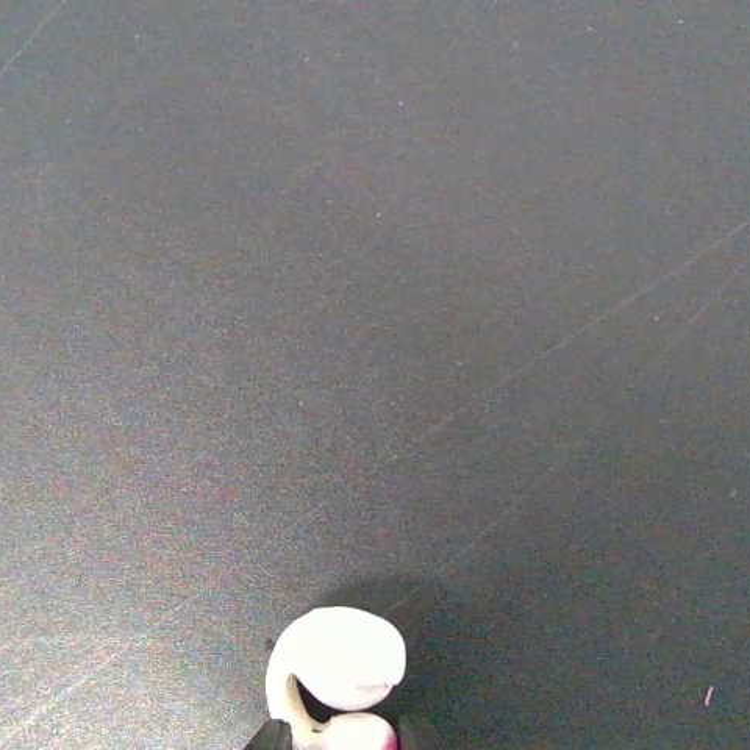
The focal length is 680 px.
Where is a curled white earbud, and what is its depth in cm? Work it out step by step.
Pixel: (341, 652)
Edge pixels: (266, 678), (402, 678)
Apparent size = 402 - 266 = 136 px
Real size ≈ 2.2 cm
Depth = focal length × real size / apparent size = 680 × 2.2 / 136 = 11.0 cm
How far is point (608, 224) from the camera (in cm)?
12.3
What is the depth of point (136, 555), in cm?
12.1
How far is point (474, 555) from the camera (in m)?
0.114
